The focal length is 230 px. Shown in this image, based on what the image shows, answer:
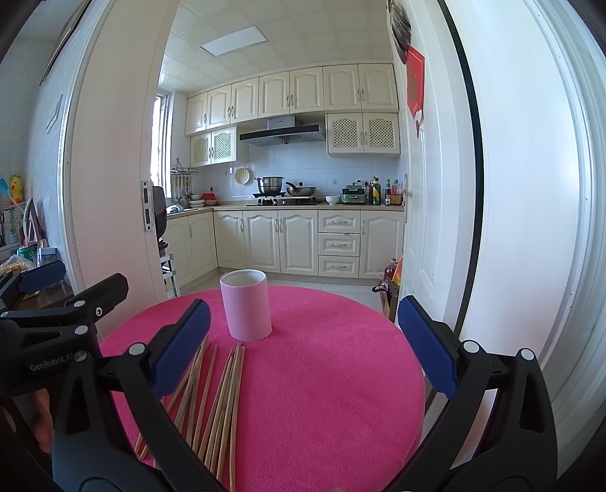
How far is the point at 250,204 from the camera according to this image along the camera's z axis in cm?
255.9

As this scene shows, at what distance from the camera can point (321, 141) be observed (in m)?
2.488

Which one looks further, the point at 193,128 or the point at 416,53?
the point at 193,128

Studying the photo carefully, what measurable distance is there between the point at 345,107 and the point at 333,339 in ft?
7.378

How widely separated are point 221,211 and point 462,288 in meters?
2.449

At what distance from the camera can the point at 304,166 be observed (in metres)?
2.630

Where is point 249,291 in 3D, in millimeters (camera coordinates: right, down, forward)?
(-85, 91, 349)

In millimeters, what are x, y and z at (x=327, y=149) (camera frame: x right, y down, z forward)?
(238, -860, 2296)

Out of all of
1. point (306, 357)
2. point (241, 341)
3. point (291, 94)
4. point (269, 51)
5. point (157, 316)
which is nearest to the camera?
point (306, 357)

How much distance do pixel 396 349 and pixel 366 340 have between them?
55 millimetres

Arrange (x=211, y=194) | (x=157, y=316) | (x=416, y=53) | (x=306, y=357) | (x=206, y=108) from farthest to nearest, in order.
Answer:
(x=211, y=194) > (x=206, y=108) > (x=416, y=53) > (x=157, y=316) > (x=306, y=357)

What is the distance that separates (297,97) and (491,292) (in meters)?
2.447

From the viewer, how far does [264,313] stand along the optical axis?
14.72 inches

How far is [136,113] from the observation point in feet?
1.469

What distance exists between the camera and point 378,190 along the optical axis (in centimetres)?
215.8

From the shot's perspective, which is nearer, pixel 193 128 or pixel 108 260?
pixel 108 260

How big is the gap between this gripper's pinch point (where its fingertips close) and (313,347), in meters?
0.265

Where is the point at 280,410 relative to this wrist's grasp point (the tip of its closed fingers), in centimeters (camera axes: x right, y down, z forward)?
(-2.9, 17.5, 8.8)

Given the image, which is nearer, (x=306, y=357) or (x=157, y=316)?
(x=306, y=357)

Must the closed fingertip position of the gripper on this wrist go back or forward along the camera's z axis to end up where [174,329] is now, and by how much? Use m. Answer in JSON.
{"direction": "back", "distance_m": 0.052}

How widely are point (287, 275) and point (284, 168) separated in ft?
4.084

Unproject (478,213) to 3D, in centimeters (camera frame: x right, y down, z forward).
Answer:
(34.2, -3.8, 36.5)

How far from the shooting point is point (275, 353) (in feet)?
1.090

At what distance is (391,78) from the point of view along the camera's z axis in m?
1.869

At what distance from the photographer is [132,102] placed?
0.424m

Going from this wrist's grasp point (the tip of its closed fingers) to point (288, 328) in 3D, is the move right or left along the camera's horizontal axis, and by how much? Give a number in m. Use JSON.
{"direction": "left", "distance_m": 0.029}

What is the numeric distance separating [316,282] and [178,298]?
1899 mm
